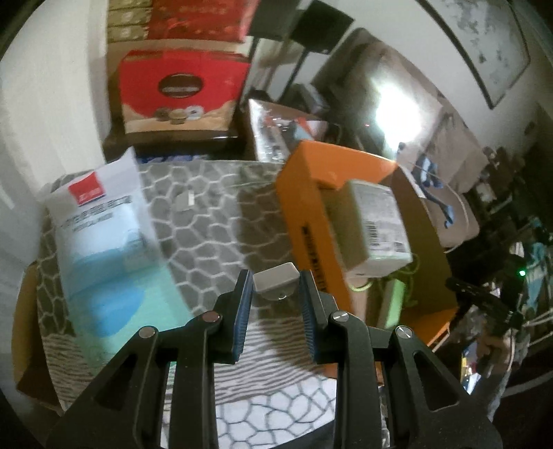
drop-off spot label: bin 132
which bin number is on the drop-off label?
bin 132
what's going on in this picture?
a black gripper is over a small pale block above a patterned surface, with an open box holding a few items on the right and a clear plastic packet on the left.
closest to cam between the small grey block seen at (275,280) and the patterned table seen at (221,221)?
small grey block
